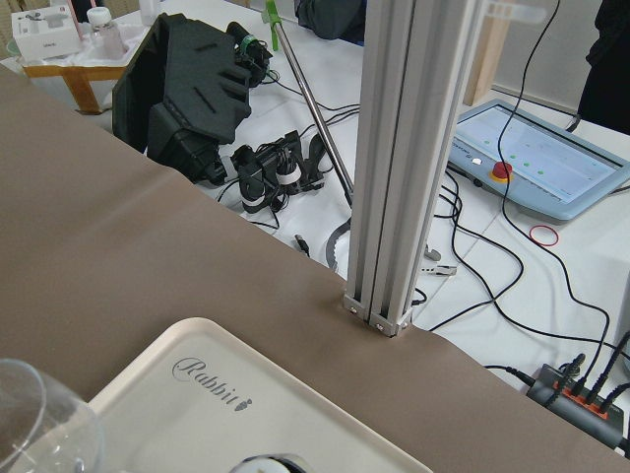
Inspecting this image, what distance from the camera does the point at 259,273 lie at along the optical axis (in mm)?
529

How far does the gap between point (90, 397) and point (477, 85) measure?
887 millimetres

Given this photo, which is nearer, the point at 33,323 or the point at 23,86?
the point at 33,323

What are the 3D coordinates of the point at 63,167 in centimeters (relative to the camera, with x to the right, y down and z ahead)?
(-37.2, -10.0, 67.0)

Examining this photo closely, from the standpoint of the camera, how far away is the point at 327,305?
495 millimetres

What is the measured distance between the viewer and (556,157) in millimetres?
792

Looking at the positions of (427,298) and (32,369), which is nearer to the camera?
(32,369)

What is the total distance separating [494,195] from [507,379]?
34.3cm

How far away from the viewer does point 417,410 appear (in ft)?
1.367

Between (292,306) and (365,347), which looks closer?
(365,347)

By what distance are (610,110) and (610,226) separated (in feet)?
1.986

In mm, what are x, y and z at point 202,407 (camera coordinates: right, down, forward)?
(-105, 159, 420)

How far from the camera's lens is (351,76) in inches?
42.11

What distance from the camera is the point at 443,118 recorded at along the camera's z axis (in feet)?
0.926

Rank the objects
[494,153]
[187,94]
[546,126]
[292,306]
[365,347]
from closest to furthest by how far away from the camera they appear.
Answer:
1. [365,347]
2. [292,306]
3. [187,94]
4. [494,153]
5. [546,126]

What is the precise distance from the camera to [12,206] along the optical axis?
2.008ft

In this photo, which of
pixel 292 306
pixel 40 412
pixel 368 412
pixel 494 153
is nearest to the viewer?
pixel 40 412

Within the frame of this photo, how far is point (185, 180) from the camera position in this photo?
641mm

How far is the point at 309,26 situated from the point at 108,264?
0.941 m

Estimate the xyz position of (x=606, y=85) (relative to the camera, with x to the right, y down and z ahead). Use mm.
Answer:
(726, -374, 1133)

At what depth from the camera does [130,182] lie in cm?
64.3

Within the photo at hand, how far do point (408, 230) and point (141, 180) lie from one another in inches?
17.12

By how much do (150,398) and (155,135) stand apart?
453 mm
